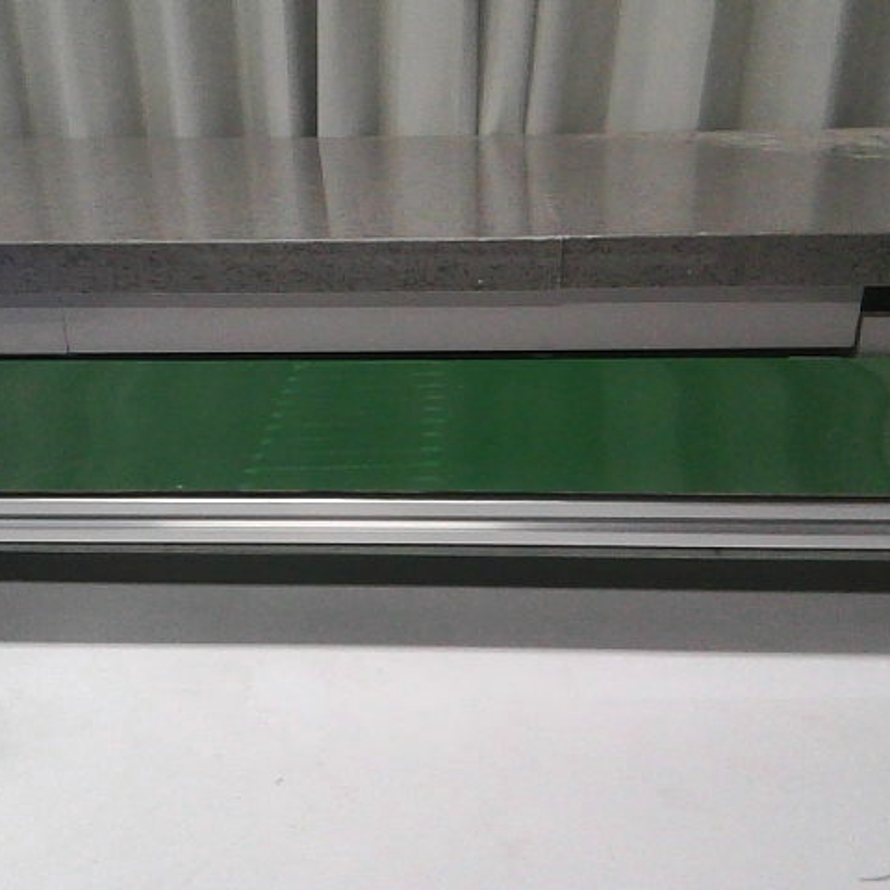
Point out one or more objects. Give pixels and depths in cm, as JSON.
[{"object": "green conveyor belt", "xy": [774, 427], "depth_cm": 40.4}, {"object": "aluminium conveyor side rail", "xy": [293, 523], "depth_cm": 36.7}]
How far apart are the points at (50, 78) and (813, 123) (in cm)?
103.9
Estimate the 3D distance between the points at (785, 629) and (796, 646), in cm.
1.0
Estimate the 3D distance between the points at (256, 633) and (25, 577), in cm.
12.5
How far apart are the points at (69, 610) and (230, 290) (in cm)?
32.7
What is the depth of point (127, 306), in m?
0.689
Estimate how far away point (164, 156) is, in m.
1.295
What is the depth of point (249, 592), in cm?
41.4
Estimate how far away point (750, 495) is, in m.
0.352
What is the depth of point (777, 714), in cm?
33.7
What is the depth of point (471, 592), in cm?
41.2
